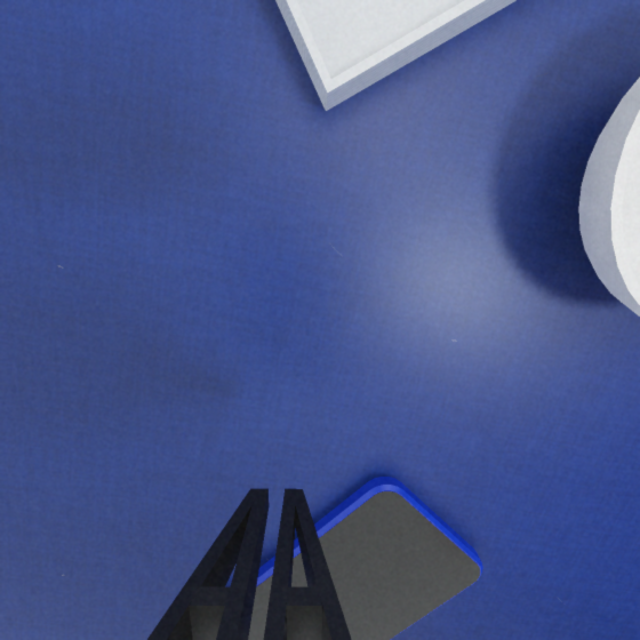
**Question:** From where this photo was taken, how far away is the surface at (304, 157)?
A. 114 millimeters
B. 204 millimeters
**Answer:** A.

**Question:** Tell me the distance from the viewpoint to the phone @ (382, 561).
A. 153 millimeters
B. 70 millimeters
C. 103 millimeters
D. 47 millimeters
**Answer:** A.

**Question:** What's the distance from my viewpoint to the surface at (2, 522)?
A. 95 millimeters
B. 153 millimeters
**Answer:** B.

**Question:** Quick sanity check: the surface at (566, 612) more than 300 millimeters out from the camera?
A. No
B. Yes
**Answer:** A.

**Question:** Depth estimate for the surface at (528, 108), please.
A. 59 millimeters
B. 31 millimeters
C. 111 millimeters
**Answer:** C.

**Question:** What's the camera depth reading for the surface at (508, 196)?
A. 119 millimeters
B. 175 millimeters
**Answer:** A.

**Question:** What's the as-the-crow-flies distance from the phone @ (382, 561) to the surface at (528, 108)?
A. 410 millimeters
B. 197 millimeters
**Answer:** B.

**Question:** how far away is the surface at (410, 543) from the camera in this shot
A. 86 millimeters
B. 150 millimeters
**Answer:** B.

